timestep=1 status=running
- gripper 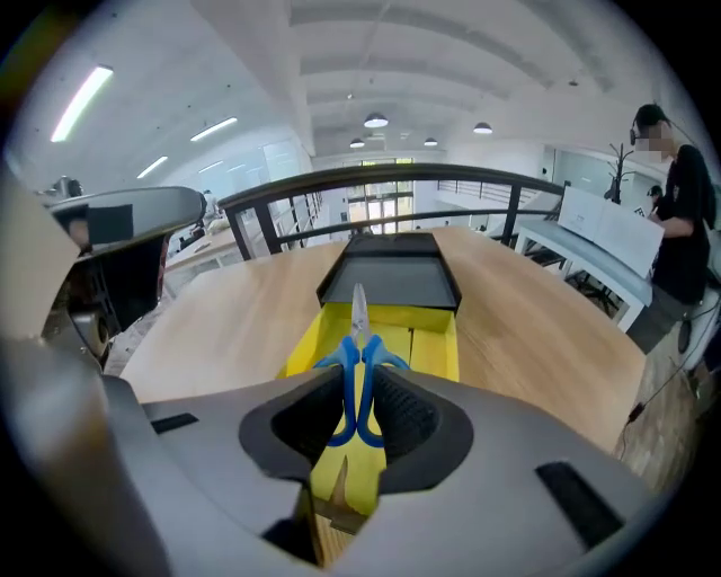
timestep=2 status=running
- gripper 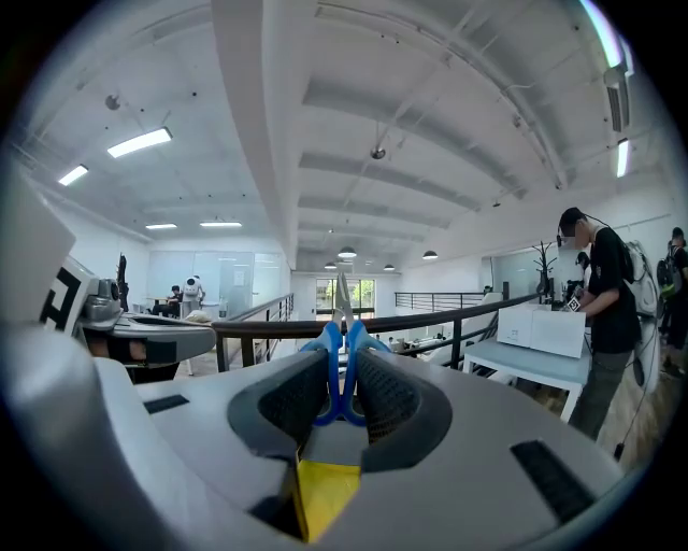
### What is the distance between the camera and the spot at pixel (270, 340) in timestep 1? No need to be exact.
Approx. 276 mm

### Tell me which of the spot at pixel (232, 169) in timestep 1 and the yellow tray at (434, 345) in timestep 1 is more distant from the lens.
The spot at pixel (232, 169) in timestep 1

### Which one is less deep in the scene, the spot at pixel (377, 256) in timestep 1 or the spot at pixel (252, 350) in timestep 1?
The spot at pixel (252, 350) in timestep 1

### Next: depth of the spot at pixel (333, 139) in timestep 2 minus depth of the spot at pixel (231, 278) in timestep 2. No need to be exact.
Approx. -2233 mm

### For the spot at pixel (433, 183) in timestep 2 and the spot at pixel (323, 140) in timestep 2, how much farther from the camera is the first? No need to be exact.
Approx. 985 mm

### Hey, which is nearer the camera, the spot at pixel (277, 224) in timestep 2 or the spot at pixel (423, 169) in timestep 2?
The spot at pixel (277, 224) in timestep 2

